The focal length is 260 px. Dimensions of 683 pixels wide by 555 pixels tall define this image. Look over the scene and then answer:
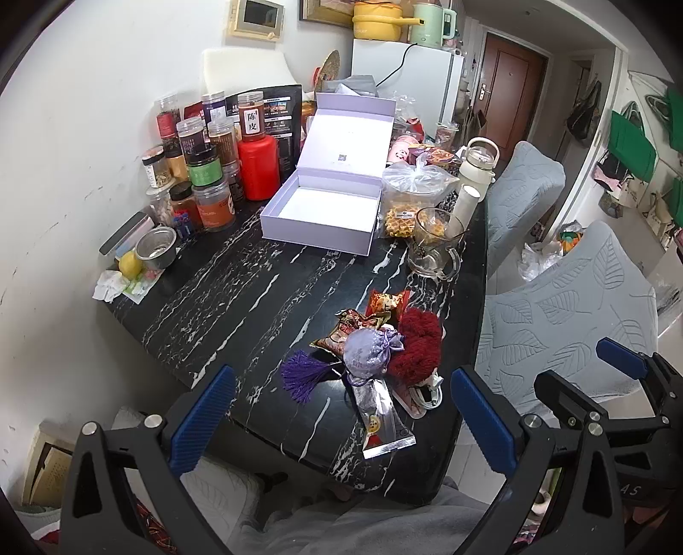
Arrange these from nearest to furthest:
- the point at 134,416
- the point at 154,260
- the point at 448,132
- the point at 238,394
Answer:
1. the point at 238,394
2. the point at 154,260
3. the point at 134,416
4. the point at 448,132

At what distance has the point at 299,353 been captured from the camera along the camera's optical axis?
0.370m

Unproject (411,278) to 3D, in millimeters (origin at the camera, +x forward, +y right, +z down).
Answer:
(474, 133, -20)

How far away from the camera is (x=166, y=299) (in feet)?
1.356

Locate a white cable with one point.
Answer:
[435,392]

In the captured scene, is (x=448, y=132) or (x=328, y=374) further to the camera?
(x=448, y=132)

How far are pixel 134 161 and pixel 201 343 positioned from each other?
45.7cm

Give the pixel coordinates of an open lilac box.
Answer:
(320, 209)

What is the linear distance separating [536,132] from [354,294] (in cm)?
380.2

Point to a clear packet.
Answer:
(380,416)

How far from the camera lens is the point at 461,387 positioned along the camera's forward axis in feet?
0.319

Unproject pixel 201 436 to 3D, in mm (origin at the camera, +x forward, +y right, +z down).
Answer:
(74, -50, 53)

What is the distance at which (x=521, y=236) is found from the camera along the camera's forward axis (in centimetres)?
66.4

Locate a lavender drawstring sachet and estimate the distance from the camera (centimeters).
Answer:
[367, 352], 30.5 centimeters

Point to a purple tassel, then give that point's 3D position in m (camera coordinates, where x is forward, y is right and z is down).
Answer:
(303,376), at (0.345, -0.050, 0.120)

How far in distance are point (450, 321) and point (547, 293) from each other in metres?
0.347

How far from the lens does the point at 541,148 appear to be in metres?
2.219

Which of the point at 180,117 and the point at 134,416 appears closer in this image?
the point at 180,117

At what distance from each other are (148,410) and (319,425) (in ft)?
2.571

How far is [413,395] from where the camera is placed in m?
0.323

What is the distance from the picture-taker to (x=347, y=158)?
1.980ft

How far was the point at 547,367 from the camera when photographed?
0.398m

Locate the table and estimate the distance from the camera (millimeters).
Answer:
(239, 290), 437 millimeters
